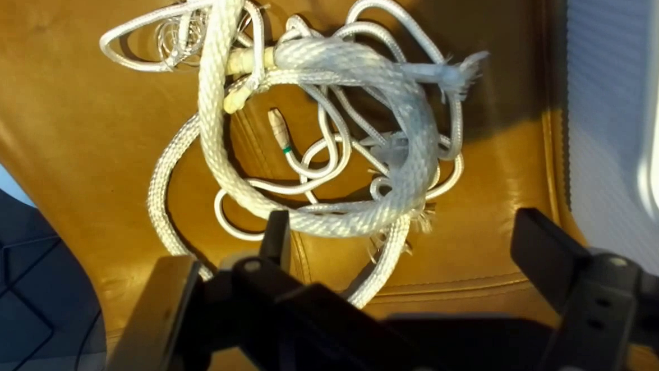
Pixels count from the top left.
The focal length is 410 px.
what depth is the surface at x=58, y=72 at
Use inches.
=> 12
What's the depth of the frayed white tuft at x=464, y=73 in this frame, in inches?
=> 10
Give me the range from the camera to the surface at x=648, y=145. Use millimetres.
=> 164
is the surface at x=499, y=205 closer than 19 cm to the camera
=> No.
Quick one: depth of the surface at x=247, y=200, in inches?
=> 13
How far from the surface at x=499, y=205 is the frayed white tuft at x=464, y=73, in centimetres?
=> 11
